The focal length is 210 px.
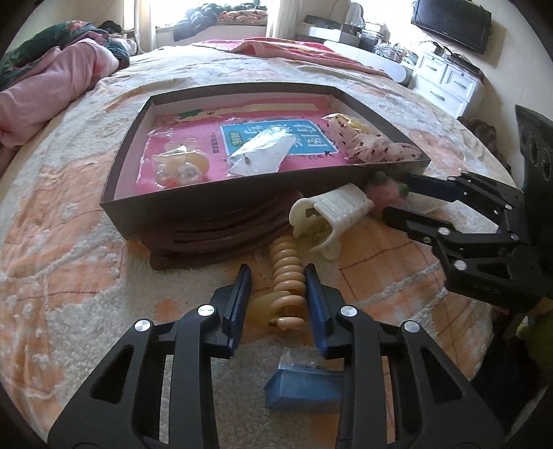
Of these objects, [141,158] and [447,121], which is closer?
[141,158]

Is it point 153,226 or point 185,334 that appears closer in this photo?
point 185,334

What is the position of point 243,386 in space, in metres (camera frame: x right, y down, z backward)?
(-0.016, 0.083, -0.082)

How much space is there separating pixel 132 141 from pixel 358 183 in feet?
0.71

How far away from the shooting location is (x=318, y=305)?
8.5 centimetres

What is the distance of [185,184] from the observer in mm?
151

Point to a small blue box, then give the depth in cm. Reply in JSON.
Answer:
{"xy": [304, 386], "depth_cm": 6.4}

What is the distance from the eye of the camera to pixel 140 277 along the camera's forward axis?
4.46 inches

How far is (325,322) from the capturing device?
7.3cm

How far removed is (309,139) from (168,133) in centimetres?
17.4

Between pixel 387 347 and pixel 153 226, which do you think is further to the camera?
pixel 153 226

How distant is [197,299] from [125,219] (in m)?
0.07

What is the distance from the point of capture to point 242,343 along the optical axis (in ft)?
0.32

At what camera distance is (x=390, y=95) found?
0.52m

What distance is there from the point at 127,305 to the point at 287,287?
3.85 inches

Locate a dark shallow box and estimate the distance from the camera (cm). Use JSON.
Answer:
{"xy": [214, 193], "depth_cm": 12.5}

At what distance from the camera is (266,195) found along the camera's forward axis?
0.14 meters

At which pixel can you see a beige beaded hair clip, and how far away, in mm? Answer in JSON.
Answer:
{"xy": [284, 276], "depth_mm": 109}

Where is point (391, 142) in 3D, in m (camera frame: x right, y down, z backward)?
(0.149, -0.101, -0.233)

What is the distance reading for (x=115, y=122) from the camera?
0.26m
